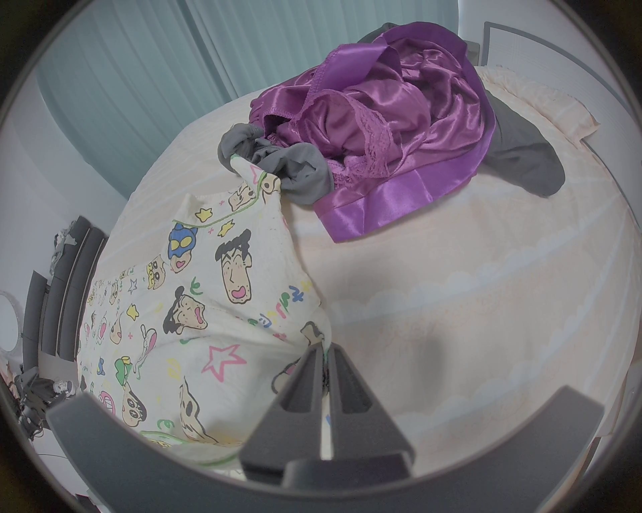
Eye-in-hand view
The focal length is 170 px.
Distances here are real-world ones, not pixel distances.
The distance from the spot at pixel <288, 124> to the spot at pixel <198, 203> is 6 in.
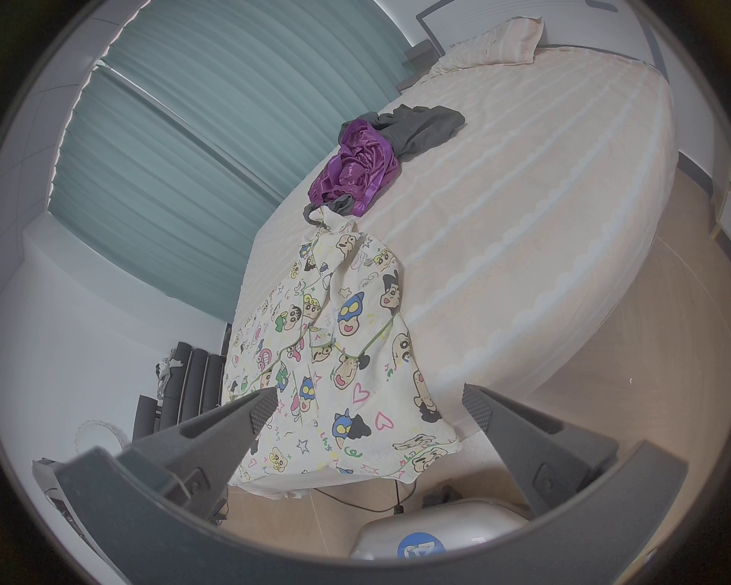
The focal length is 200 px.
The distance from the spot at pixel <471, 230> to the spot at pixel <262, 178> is 67 in.
